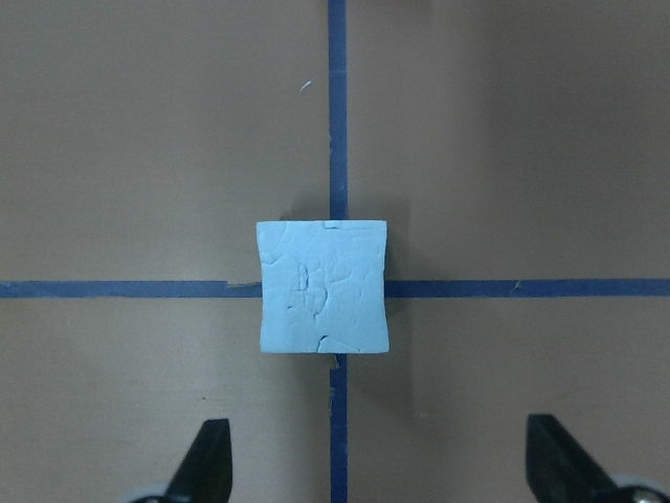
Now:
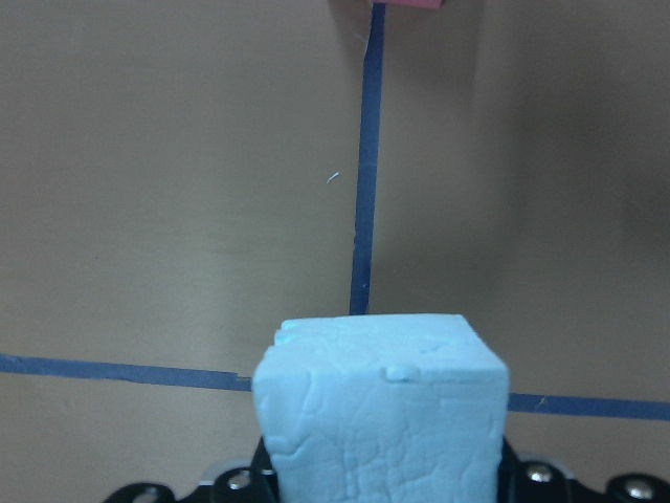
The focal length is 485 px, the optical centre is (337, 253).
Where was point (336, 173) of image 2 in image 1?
[309, 81]
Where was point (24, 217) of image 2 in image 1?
[11, 144]
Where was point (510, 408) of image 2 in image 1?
[486, 294]
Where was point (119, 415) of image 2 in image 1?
[115, 331]
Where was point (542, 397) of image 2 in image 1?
[516, 282]
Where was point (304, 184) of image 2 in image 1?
[279, 95]
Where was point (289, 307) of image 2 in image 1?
[273, 212]
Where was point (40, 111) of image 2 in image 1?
[21, 41]
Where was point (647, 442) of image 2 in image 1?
[614, 317]
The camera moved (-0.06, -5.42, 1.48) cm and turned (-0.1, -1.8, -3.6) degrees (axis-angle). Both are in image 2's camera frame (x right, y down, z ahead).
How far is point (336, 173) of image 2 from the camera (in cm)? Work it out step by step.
Same point in image 1: (309, 81)
Lens distortion: small
Corrected for the turn = (309, 81) rotated by (0.1, 1.8, 3.6) degrees = (335, 79)
Parallax in y = 79 - 173 = -94 px
Pixels from centre = 79 - 253 = -174 px
Depth = (focal length · move down - pixels from centre · move ahead) / parallax = (485 · (-5.42) - (-174) · 1.48) / (-94) = (-2628.7 - (-257.52)) / (-94) = -2371.18 / (-94) = 25.2 cm
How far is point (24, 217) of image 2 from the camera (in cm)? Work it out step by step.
Same point in image 1: (11, 144)
Lens distortion: small
Corrected for the turn = (11, 144) rotated by (0.1, 1.8, 3.6) degrees = (40, 126)
Parallax in y = 126 - 217 = -91 px
Pixels from centre = 126 - 253 = -127 px
Depth = (focal length · move down - pixels from centre · move ahead) / parallax = (485 · (-5.42) - (-127) · 1.48) / (-91) = (-2628.7 - (-187.96)) / (-91) = -2440.74 / (-91) = 26.8 cm
